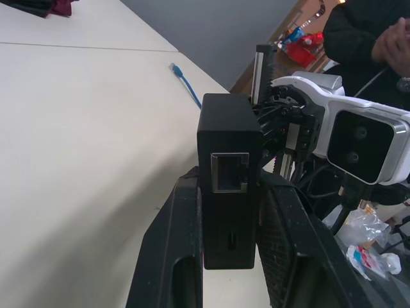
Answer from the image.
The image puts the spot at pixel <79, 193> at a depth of 19.7 centimeters.
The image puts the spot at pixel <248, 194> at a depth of 8.3 centimeters.
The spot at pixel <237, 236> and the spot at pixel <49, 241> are 13.5 centimeters apart.
